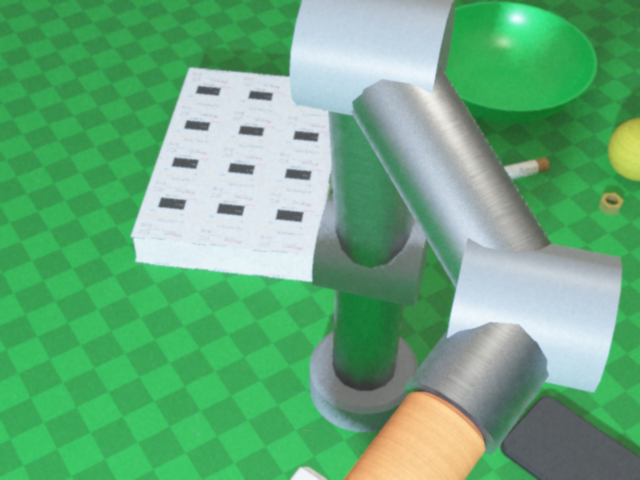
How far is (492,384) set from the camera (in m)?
0.460

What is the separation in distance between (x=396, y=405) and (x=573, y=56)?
503mm

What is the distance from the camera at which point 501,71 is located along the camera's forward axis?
113.5cm

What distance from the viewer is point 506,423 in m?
0.465

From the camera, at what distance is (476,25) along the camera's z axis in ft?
3.771

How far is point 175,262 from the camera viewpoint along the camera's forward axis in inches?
36.99

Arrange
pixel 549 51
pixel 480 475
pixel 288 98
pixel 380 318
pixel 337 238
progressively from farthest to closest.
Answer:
pixel 549 51 > pixel 288 98 > pixel 480 475 > pixel 380 318 > pixel 337 238

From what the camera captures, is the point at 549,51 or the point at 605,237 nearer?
the point at 605,237

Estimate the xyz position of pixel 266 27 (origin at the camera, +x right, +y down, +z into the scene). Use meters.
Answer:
(-0.063, -0.249, 1.191)

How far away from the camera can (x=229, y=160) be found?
98.7 cm

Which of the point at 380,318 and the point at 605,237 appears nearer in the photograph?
the point at 380,318

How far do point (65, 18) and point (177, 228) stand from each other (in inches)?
16.04

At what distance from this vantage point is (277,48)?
3.821ft

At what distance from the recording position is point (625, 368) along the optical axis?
2.855 feet

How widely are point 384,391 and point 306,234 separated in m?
0.181

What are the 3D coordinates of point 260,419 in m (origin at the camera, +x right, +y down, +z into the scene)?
(-0.049, 0.147, 0.831)

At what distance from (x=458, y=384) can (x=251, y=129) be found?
600 millimetres

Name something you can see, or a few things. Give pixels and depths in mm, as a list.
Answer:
- battery (527, 168): 1018 mm
- book (237, 179): 970 mm
